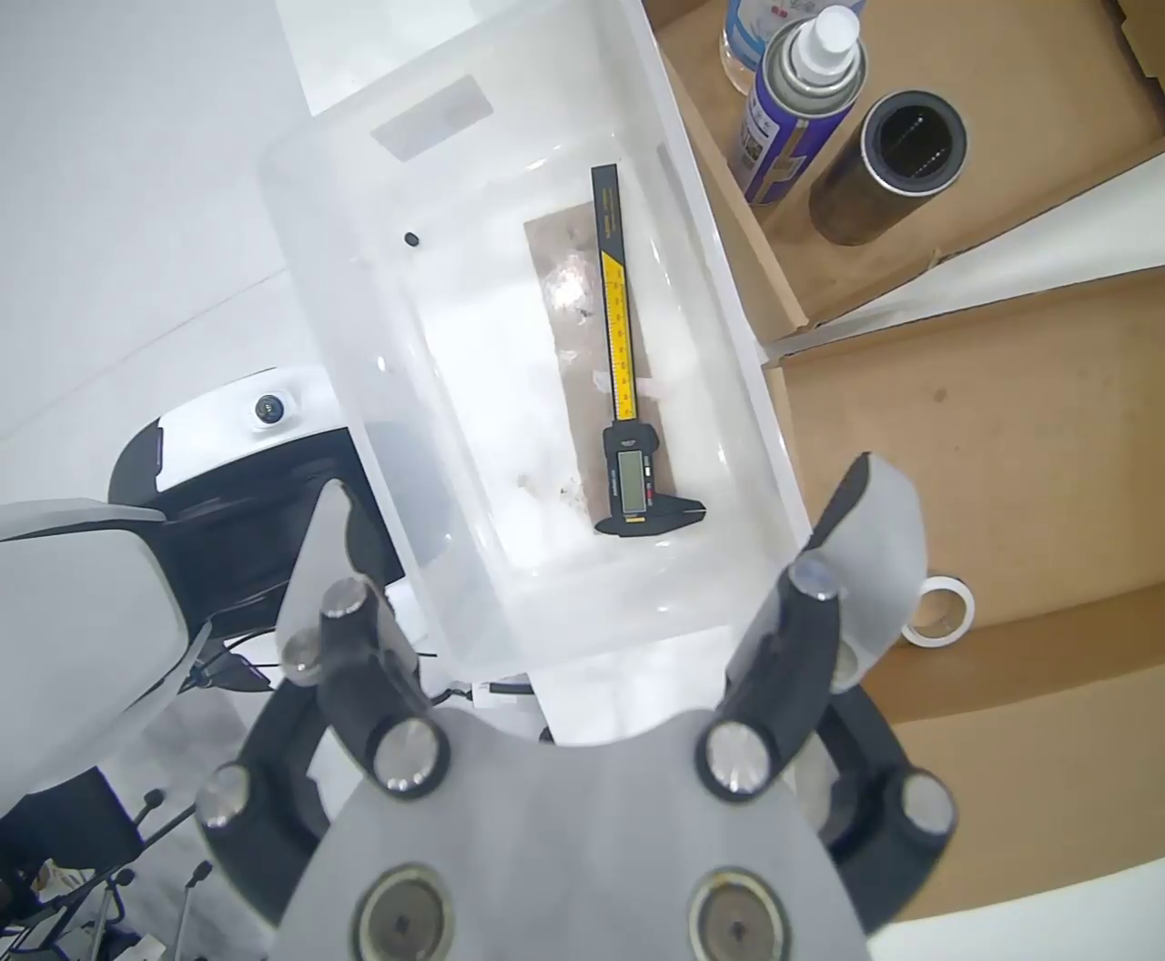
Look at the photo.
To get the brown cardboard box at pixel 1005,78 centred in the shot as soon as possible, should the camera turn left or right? right
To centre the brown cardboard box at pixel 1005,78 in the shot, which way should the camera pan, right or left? right
